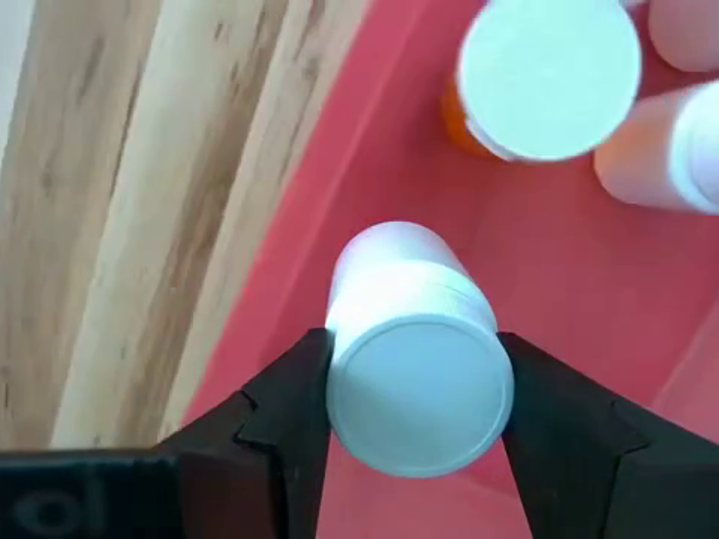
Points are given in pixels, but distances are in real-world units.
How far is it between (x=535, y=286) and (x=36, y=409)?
22.6 centimetres

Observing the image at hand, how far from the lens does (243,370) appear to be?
0.701ft

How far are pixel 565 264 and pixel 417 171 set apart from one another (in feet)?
0.245

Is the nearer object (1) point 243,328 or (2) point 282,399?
(2) point 282,399

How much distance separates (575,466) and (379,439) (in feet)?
0.118

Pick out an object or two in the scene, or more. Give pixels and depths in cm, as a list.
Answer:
- white pill bottle (415, 355): 8.8 cm

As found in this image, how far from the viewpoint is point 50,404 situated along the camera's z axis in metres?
0.217

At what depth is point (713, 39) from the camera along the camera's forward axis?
154 mm

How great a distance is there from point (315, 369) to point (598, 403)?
0.150ft

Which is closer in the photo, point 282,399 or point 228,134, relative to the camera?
point 282,399

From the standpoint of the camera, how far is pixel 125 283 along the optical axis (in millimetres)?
207

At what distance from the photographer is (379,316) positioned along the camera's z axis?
0.089 m

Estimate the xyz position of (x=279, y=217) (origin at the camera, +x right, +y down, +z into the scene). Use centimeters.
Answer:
(-3.3, -2.1, 20.1)

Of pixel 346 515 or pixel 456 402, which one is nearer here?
pixel 456 402

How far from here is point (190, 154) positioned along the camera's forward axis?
0.644ft

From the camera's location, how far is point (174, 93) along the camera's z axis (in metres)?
0.192

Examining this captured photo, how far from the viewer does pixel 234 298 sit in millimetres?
208

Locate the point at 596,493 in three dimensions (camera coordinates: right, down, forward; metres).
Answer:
(0.033, 0.031, 0.065)
